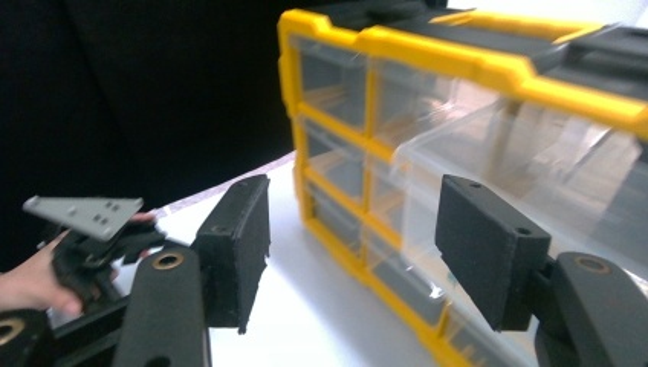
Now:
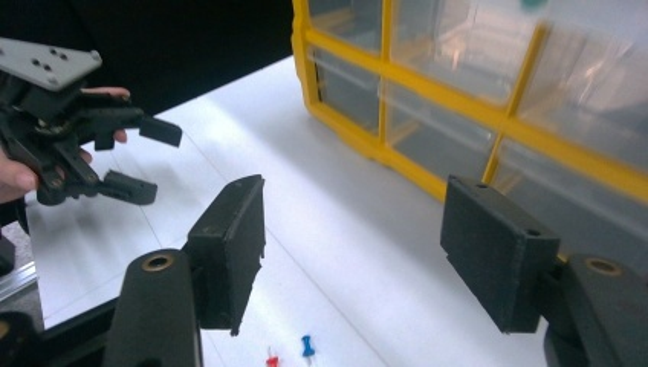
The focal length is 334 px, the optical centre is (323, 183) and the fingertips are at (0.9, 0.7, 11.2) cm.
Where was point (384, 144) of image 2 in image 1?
[365, 268]
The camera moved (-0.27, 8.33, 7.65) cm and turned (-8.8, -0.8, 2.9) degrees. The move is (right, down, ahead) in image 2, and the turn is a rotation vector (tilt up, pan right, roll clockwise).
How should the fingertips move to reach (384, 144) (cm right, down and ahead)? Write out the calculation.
Match in image 1: (365, 268)
Lens distortion: small
Corrected for the turn = (365, 268) rotated by (8.8, 0.8, -2.9) degrees = (371, 213)
Shift in y = 213 - 144 = 69 px
Pixels from centre = 213 - 183 = 30 px
Depth = (focal length * move down - pixels from centre * move ahead) / shift = (334 * 8.33 - 30 * 7.65) / 69 = (2782.22 - 229.5) / 69 = 2552.72 / 69 = 37.0 cm
Right of the camera = (x - centre x) * depth / focal length = (384 - 323) * 37.0 / 334 = 6.8 cm
Down from the camera = (y - centre y) * depth / focal length = (144 - 183) * 37.0 / 334 = -4.3 cm
Offset = (right, down, depth) - fingertips = (6.8, -4.3, 37.0) - (0.9, 0.7, 11.2) = (5.9, -5.0, 25.8) cm
If I closed now, would that point be between the fingertips? no
